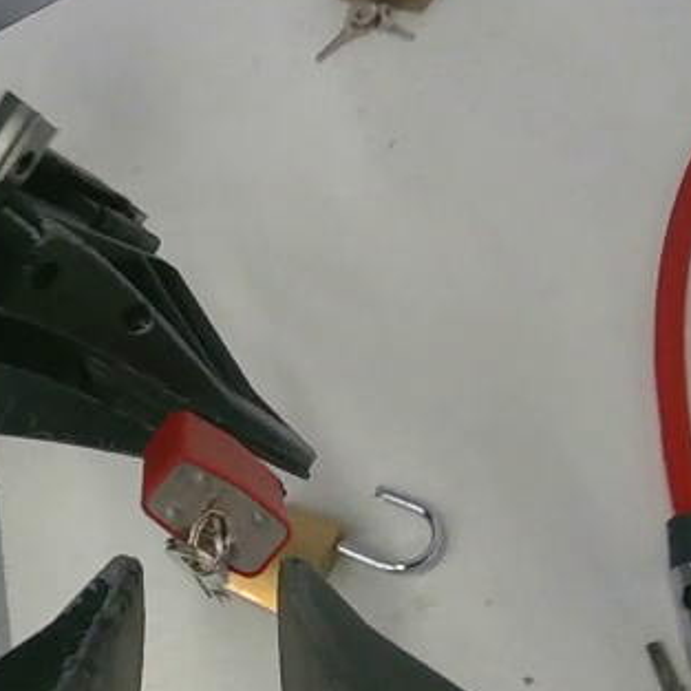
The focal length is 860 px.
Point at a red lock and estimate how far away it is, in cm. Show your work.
Pixel: (199, 471)
Endpoints: (145, 448), (287, 542)
Size in the image = sqrt((287 - 145)^2 + (542 - 448)^2) = 170 px
Real size: about 4.0 cm
Depth = focal length * real size / size in the image = 860 * 4.0 / 170 = 20.2 cm
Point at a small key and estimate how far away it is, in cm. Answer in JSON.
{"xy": [365, 18], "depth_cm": 52.5}
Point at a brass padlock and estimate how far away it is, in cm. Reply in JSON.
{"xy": [316, 537], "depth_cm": 38.6}
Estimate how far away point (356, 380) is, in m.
0.429
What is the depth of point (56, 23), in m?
0.654
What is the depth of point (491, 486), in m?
0.382
